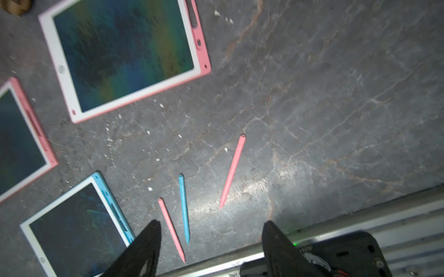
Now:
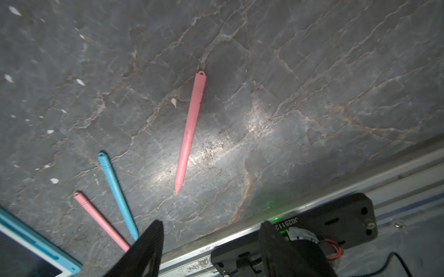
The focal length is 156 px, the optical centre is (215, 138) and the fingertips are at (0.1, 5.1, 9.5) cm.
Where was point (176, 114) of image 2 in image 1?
[227, 156]
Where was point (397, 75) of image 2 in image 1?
[371, 144]
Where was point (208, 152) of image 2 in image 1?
[243, 182]
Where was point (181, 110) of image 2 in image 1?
[229, 154]
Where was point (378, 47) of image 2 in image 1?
[352, 127]
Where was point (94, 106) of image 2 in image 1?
[183, 148]
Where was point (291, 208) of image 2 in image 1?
[306, 236]
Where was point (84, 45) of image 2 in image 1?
[186, 120]
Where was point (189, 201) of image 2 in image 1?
[228, 217]
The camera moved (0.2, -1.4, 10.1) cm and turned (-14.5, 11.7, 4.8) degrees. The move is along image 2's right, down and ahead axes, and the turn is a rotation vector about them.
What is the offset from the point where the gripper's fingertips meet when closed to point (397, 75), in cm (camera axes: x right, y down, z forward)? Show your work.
Match in image 1: (371, 144)
Lens distortion: small
Corrected for the turn = (371, 144) rotated by (14.5, -11.7, -4.8) degrees = (319, 96)
Disparity in x = 319 - 397 = -78 px
Pixels from centre = 319 - 215 = 104 px
Depth = (focal length * move right - pixels from centre * move ahead) / disparity = (156 * 0.2 - 104 * 10.1) / (-78) = (31.2 - 1050.4) / (-78) = -1019.2 / (-78) = 13.1 cm
Right of the camera: about 15.4 cm
Down from the camera: about -5.0 cm
From the fingertips = (right, down, depth) - fingertips = (15.4, -5.0, 13.1) - (0.1, 5.1, 9.5) = (15.3, -10.1, 3.6) cm
Would the fingertips close on that exact spot? no
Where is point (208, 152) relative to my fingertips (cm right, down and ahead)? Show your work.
Match in image 1: (243, 182)
Lens distortion: small, but non-square pixels can throw off triangulation
Depth by eye: about 15.7 cm
Right of the camera = (x - centre x) * depth / focal length = (208 - 215) * 15.7 / 156 = -0.7 cm
Down from the camera = (y - centre y) * depth / focal length = (152 - 138) * 15.7 / 156 = 1.4 cm
From the fingertips = (right, down, depth) - fingertips = (-0.7, 1.4, 15.7) - (0.1, 5.1, 9.5) = (-0.8, -3.7, 6.2) cm
Would the fingertips close on that exact spot? no
